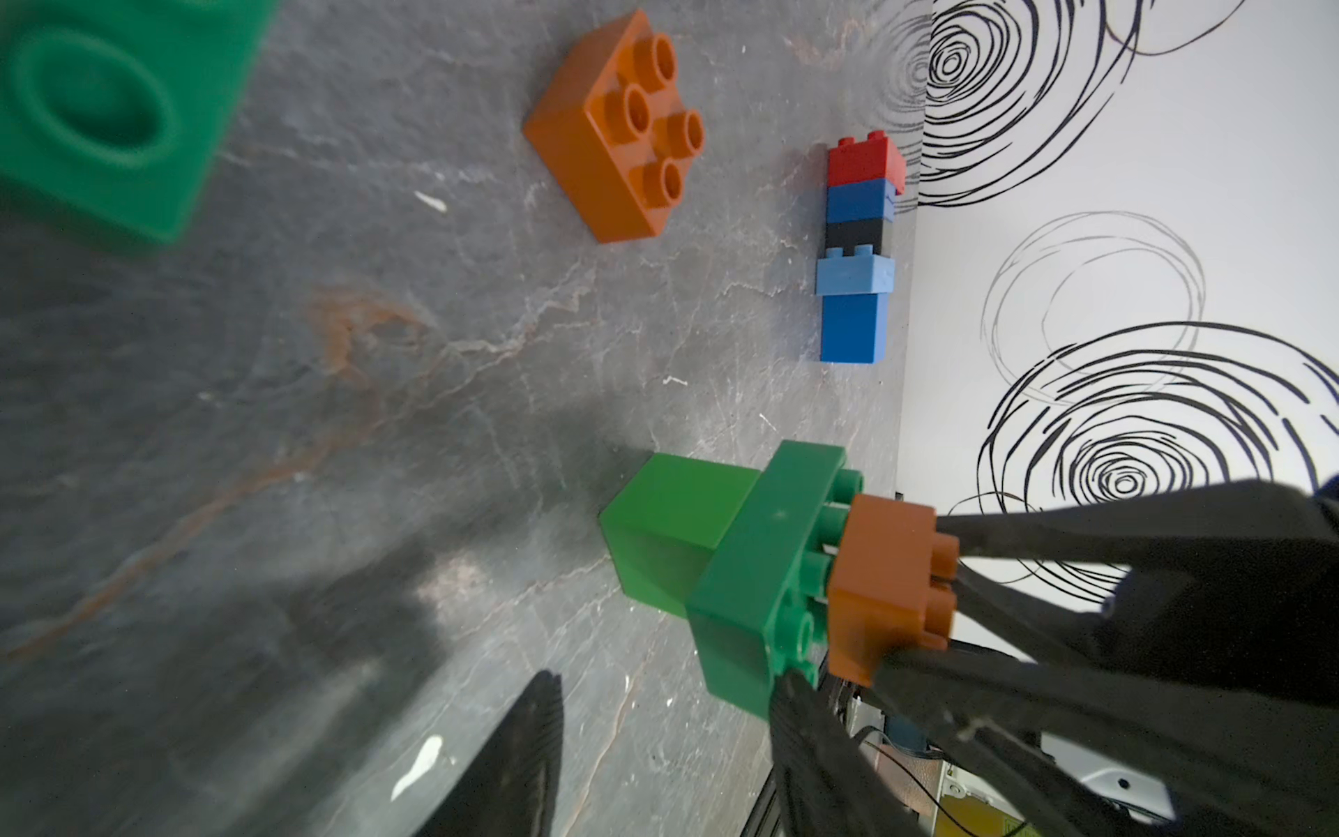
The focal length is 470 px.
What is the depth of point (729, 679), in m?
0.11
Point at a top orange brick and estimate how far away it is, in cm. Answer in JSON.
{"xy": [616, 134], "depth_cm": 9.8}
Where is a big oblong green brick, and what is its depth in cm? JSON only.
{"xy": [750, 608], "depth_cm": 9.7}
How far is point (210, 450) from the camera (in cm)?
6.5
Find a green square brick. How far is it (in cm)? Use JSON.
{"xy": [671, 513], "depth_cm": 12.9}
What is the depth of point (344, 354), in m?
0.08
